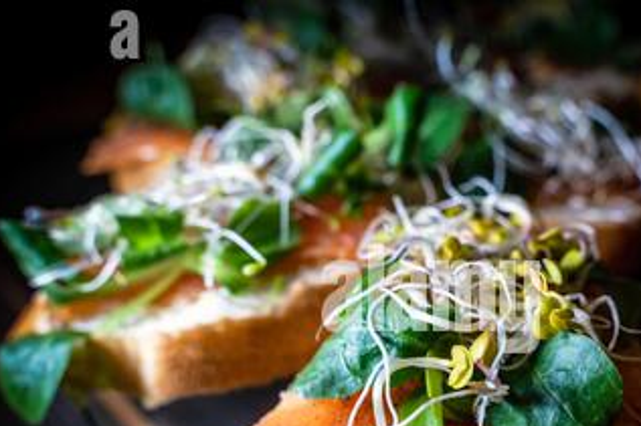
Distance from camera: which is greater, the fresh herb garnish at (33,370) or the open-faced sandwich at (462,408)?
(A) the open-faced sandwich (B) the fresh herb garnish
-> B
dist the open-faced sandwich at (462,408) to the fresh herb garnish at (33,370)?
(A) 10.4 cm (B) 45.1 cm (C) 21.7 cm
-> A
